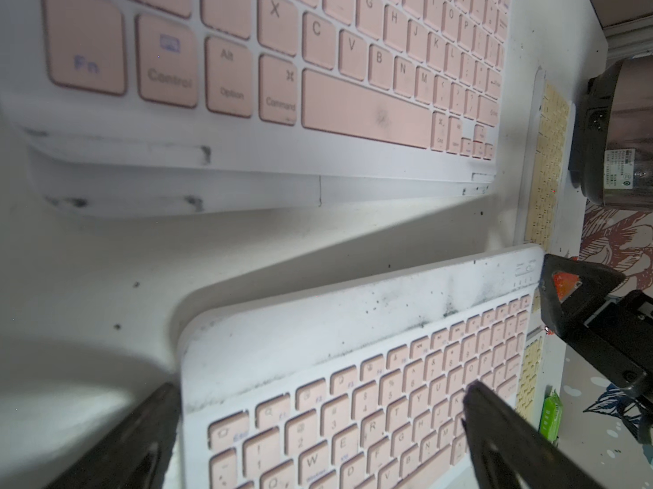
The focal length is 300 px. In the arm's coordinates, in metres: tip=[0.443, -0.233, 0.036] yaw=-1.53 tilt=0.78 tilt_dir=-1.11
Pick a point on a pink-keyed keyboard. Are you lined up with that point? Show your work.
Pink-keyed keyboard: pixel (366, 53)
Spot straight below the gripper: (299, 378)
Gap right in the picture ≈ 0.038 m
Gap up in the picture ≈ 0.107 m
Picture right, in the arm's axes = (cos(yaw), sin(yaw)) = (cos(-1.53), sin(-1.53)) = (0.041, -0.999)
Picture up, in the arm's axes = (-sin(yaw), cos(yaw)) = (0.999, 0.041)
Move = gap right × picture right + gap up × picture up = 0.038 × (0.041, -0.999) + 0.107 × (0.999, 0.041) = (0.108, -0.034) m
Target = tip + move = (0.443, -0.233) + (0.108, -0.034) = (0.551, -0.267) m
Length of the move = √(0.108² + (-0.034)²) = 0.113 m
Lined up (within 0.02 m)? 0.113 ≥ 0.02, so no
